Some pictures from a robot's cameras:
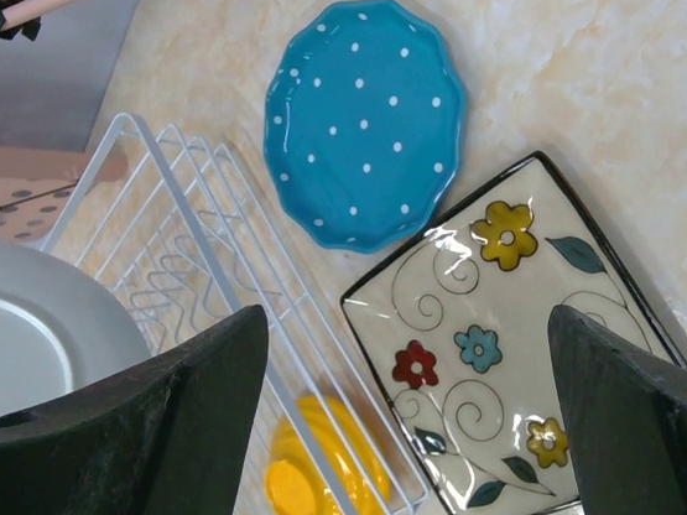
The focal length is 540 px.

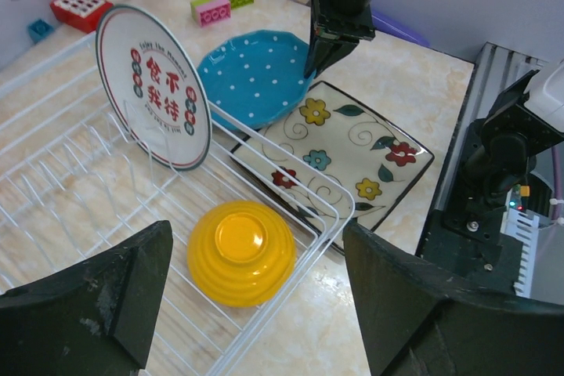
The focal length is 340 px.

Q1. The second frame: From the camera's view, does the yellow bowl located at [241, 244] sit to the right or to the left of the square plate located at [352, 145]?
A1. left

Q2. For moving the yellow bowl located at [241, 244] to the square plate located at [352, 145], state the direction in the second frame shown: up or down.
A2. up

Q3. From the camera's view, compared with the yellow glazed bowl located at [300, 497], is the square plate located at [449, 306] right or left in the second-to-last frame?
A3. right

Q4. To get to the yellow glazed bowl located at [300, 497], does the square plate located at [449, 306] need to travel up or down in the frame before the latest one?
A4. down

